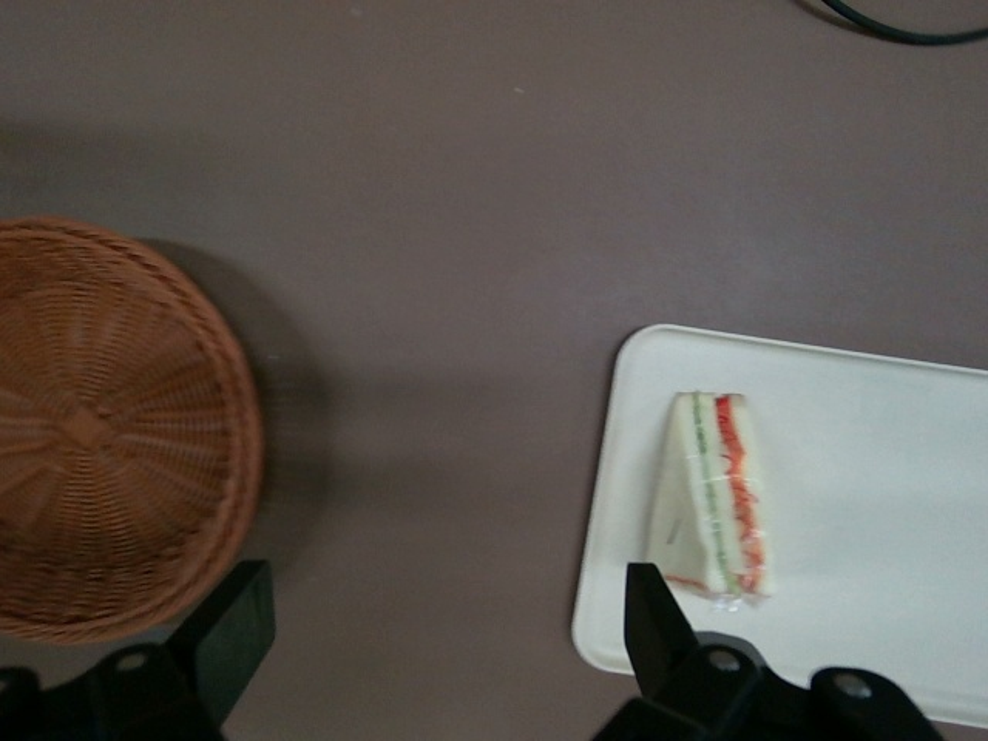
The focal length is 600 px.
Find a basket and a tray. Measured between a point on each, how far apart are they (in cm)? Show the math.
Basket: at (131, 443), depth ≈ 43.6 cm
Tray: at (869, 439), depth ≈ 43.5 cm
Difference in the image plane ≈ 54.0 cm
Depth difference = 43.6 - 43.5 = 0.1 cm
Total distance = sqrt(difference in the image plane^2 + depth difference^2) = sqrt(54.0^2 + 0.1^2) = 54.0 cm
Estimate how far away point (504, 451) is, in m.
0.45
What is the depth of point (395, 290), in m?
0.44
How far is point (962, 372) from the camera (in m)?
0.43
